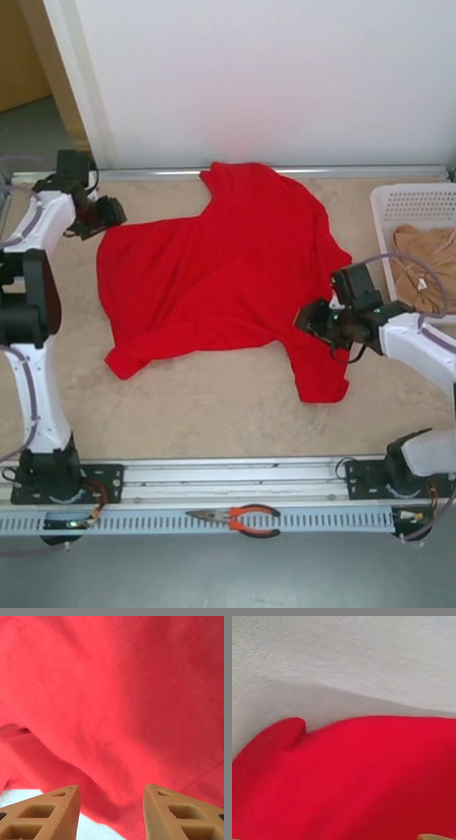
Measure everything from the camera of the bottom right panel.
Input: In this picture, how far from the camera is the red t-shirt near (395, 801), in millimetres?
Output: About 170 mm.
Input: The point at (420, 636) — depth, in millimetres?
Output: About 179 mm.
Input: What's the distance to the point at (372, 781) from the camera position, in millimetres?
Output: About 169 mm.
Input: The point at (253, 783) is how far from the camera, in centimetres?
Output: About 14.5 cm.
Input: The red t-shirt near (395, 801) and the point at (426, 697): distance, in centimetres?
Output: About 5.8 cm.
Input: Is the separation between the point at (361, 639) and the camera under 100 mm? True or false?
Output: False.
